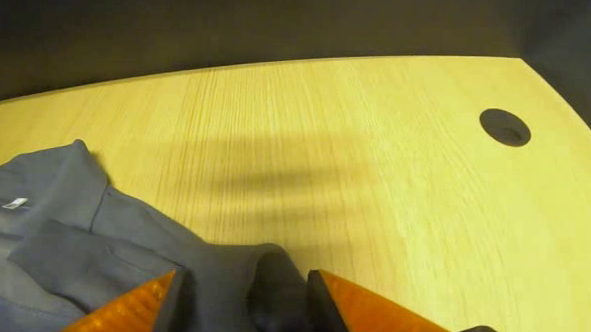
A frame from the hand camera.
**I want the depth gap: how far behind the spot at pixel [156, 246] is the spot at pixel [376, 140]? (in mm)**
73 mm

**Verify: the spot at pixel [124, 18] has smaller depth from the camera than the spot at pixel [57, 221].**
no

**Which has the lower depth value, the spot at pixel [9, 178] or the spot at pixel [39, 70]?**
the spot at pixel [9, 178]

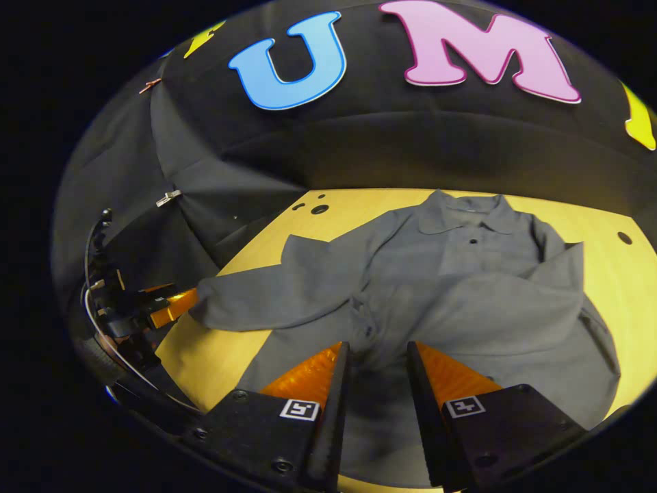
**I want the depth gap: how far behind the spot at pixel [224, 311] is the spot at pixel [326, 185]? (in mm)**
297 mm

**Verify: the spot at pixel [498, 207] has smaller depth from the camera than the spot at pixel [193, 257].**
yes

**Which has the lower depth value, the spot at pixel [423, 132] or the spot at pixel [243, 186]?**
the spot at pixel [423, 132]

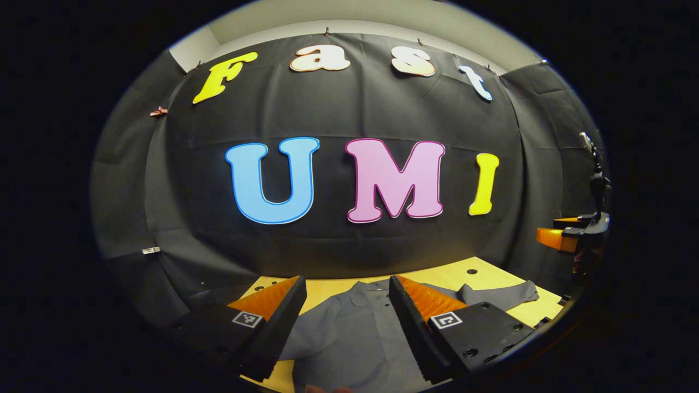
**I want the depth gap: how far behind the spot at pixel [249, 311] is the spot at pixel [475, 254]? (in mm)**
645 mm

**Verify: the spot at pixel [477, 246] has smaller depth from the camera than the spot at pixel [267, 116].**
no

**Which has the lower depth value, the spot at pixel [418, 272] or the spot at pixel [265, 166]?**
the spot at pixel [265, 166]

